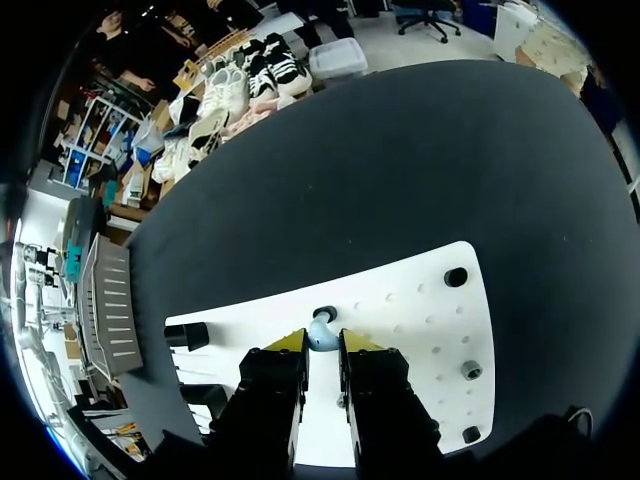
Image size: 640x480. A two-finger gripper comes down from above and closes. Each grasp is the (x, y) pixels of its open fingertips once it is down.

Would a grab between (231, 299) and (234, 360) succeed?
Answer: No

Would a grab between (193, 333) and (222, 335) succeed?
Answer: Yes

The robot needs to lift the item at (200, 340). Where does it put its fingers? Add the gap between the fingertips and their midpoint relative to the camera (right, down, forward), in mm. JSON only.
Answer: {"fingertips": [[204, 306], [209, 361]], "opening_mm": 49, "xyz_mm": [-99, 70, 147]}

